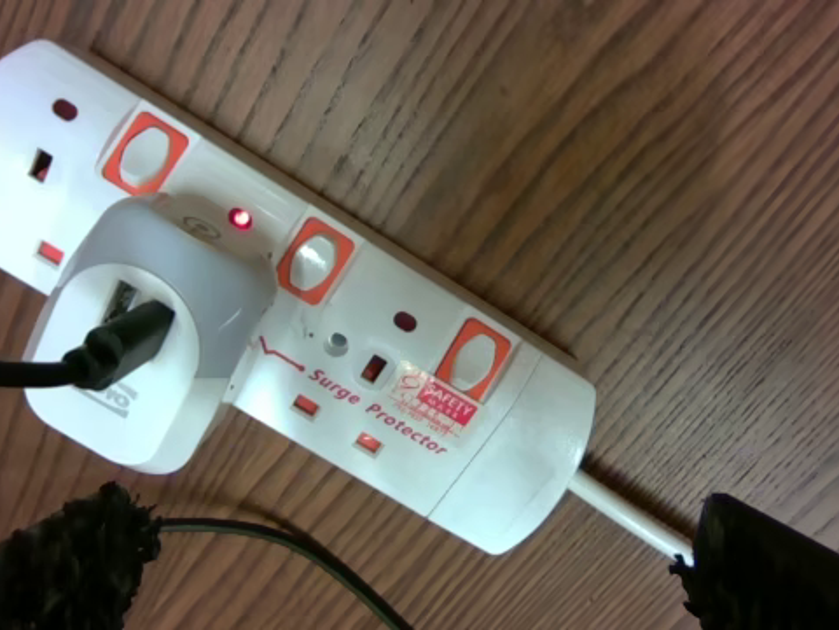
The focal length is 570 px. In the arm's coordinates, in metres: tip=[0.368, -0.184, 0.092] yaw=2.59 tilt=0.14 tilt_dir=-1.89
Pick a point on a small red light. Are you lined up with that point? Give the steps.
Small red light: pixel (240, 216)
Spot straight below the gripper: (433, 361)
Error right in the picture ≈ -0.055 m
Error up in the picture ≈ 0.041 m
Picture right, in the arm's axes = (cos(yaw), sin(yaw)) = (cos(2.59), sin(2.59)) = (-0.852, 0.524)
Picture up, in the arm's axes = (-sin(yaw), cos(yaw)) = (-0.524, -0.852)
Move = error right × picture right + error up × picture up = -0.055 × (-0.852, 0.524) + 0.041 × (-0.524, -0.852) = (0.025, -0.064) m
Target = tip + move = (0.368, -0.184) + (0.025, -0.064) = (0.393, -0.248) m
Distance to move = √(0.025² + (-0.064)²) = 0.069 m
Lined up (within 0.02 m)? 0.069 ≥ 0.02, so no
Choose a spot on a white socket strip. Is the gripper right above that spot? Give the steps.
White socket strip: pixel (390, 373)
Spot straight below the gripper: (433, 361)
Error right in the picture ≈ -0.013 m
Error up in the picture ≈ -0.004 m
Picture right, in the arm's axes = (cos(yaw), sin(yaw)) = (cos(2.59), sin(2.59)) = (-0.852, 0.524)
Picture up, in the arm's axes = (-sin(yaw), cos(yaw)) = (-0.524, -0.852)
Move = error right × picture right + error up × picture up = -0.013 × (-0.852, 0.524) + (-0.004) × (-0.524, -0.852) = (0.013, -0.003) m
Target = tip + move = (0.368, -0.184) + (0.013, -0.003) = (0.381, -0.187) m
Distance to move = √(0.013² + (-0.003)²) = 0.013 m
Lined up (within 0.02 m)? 0.013 < 0.02, so yes
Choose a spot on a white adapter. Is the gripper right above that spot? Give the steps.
White adapter: pixel (142, 420)
Spot straight below the gripper: (433, 361)
Error right in the picture ≈ -0.071 m
Error up in the picture ≈ -0.005 m
Picture right, in the arm's axes = (cos(yaw), sin(yaw)) = (cos(2.59), sin(2.59)) = (-0.852, 0.524)
Picture up, in the arm's axes = (-sin(yaw), cos(yaw)) = (-0.524, -0.852)
Move = error right × picture right + error up × picture up = -0.071 × (-0.852, 0.524) + (-0.005) × (-0.524, -0.852) = (0.063, -0.033) m
Target = tip + move = (0.368, -0.184) + (0.063, -0.033) = (0.431, -0.217) m
Distance to move = √(0.063² + (-0.033)²) = 0.071 m
Lined up (within 0.02 m)? 0.071 ≥ 0.02, so no
